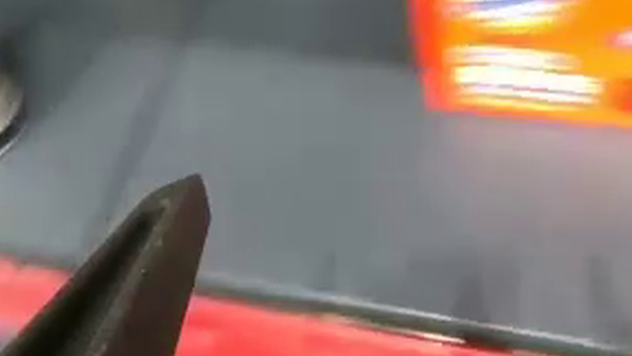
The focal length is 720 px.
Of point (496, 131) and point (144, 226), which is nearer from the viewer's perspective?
point (144, 226)

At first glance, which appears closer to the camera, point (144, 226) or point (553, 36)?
point (144, 226)

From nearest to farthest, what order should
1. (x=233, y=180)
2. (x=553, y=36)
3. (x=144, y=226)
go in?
(x=144, y=226) < (x=553, y=36) < (x=233, y=180)

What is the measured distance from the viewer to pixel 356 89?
0.352 meters

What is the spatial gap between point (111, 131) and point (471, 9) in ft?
0.628

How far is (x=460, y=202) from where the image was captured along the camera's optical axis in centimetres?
30.8

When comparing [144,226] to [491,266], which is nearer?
[144,226]

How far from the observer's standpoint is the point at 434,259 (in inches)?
11.71

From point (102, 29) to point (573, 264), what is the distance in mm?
273

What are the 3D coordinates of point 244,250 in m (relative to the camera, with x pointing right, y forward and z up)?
(-0.029, 0.321, -0.031)

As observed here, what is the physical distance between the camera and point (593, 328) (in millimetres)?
268

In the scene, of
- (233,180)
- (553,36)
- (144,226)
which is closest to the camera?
(144,226)

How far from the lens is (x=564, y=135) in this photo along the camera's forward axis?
31.3cm

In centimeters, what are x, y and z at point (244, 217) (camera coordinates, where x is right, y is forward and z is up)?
(-3.0, 32.9, -1.8)

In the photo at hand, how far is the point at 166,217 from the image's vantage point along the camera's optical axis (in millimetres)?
111

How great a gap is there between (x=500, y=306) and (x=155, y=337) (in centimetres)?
20.2

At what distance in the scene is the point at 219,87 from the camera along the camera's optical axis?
372mm

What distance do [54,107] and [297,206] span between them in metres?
0.144

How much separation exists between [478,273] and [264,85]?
0.145 metres

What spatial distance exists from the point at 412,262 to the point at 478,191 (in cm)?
4.3

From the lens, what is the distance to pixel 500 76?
0.294 meters

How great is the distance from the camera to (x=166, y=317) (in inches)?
4.28

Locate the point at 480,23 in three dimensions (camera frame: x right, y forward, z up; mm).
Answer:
(62, 271, 58)
